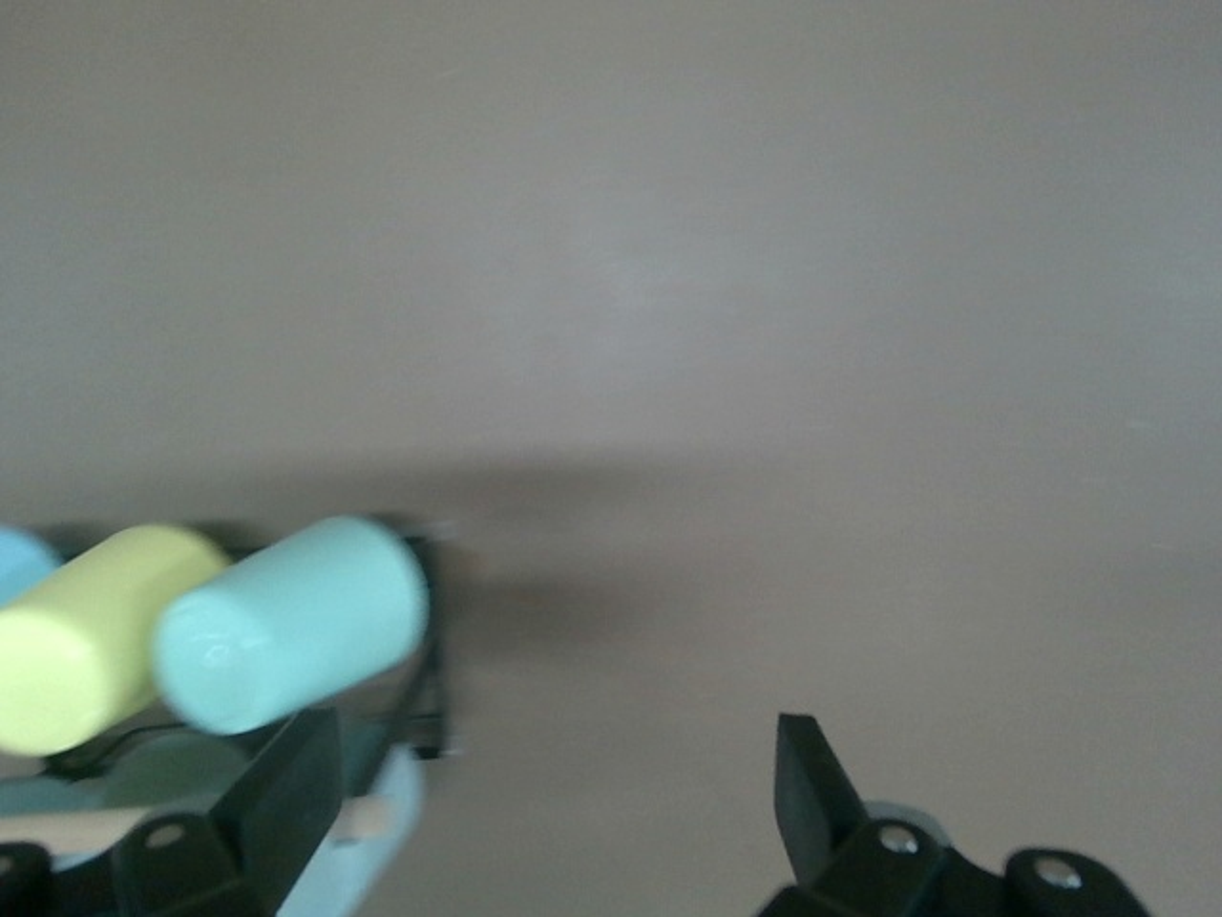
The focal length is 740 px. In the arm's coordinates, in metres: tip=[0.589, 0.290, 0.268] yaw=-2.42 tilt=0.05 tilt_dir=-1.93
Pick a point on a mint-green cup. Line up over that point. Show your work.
Mint-green cup: pixel (287, 621)
Spot straight below the gripper: (573, 521)
Gap right in the picture: about -0.109 m
Gap up in the picture: about -0.011 m
Picture right, in the arm's axes = (cos(yaw), sin(yaw)) = (cos(-2.42), sin(-2.42)) = (-0.751, -0.661)
Picture up, in the arm's axes = (-sin(yaw), cos(yaw)) = (0.661, -0.751)
Move = gap right * picture right + gap up * picture up = -0.109 * (-0.751, -0.661) + (-0.011) * (0.661, -0.751) = (0.075, 0.080) m
Target = tip + move = (0.589, 0.290) + (0.075, 0.080) = (0.664, 0.370) m
Distance to move = sqrt(0.075^2 + 0.080^2) = 0.110 m
Lined up before the move (within 0.02 m)? 0.110 >= 0.02, so no
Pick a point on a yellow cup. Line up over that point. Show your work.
Yellow cup: pixel (86, 635)
Spot straight below the gripper: (573, 521)
Gap right in the picture: about -0.179 m
Gap up in the picture: about -0.011 m
Picture right, in the arm's axes = (cos(yaw), sin(yaw)) = (cos(-2.42), sin(-2.42)) = (-0.751, -0.661)
Picture up, in the arm's axes = (-sin(yaw), cos(yaw)) = (0.661, -0.751)
Move = gap right * picture right + gap up * picture up = -0.179 * (-0.751, -0.661) + (-0.011) * (0.661, -0.751) = (0.127, 0.127) m
Target = tip + move = (0.589, 0.290) + (0.127, 0.127) = (0.716, 0.417) m
Distance to move = sqrt(0.127^2 + 0.127^2) = 0.180 m
Lined up before the move (within 0.02 m)? 0.180 >= 0.02, so no
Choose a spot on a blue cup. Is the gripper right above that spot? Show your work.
Blue cup: pixel (20, 562)
Spot straight below the gripper: (573, 521)
Gap right in the picture: about -0.252 m
Gap up in the picture: about 0.002 m
Picture right, in the arm's axes = (cos(yaw), sin(yaw)) = (cos(-2.42), sin(-2.42)) = (-0.751, -0.661)
Picture up, in the arm's axes = (-sin(yaw), cos(yaw)) = (0.661, -0.751)
Move = gap right * picture right + gap up * picture up = -0.252 * (-0.751, -0.661) + 0.002 * (0.661, -0.751) = (0.191, 0.165) m
Target = tip + move = (0.589, 0.290) + (0.191, 0.165) = (0.780, 0.455) m
Distance to move = sqrt(0.191^2 + 0.165^2) = 0.252 m
Lined up (within 0.02 m)? 0.252 >= 0.02, so no
